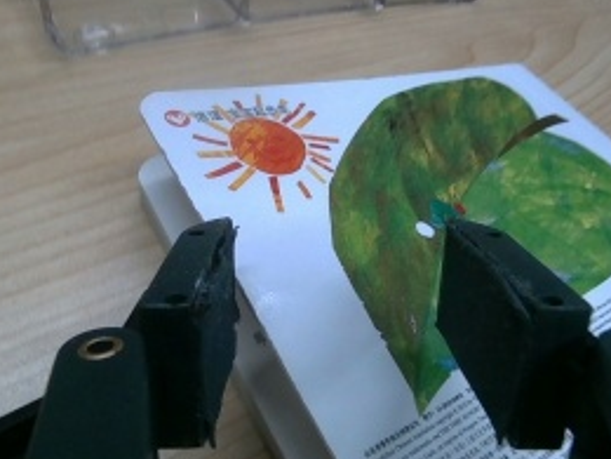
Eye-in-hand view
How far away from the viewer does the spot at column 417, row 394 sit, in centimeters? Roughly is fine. 10cm
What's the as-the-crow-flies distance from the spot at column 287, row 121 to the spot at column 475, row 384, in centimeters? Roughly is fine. 11cm
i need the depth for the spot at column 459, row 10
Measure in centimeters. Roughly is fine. 29cm
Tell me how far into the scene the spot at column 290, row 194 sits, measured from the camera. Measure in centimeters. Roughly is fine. 14cm
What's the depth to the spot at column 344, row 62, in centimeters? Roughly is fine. 23cm
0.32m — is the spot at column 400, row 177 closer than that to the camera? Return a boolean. True
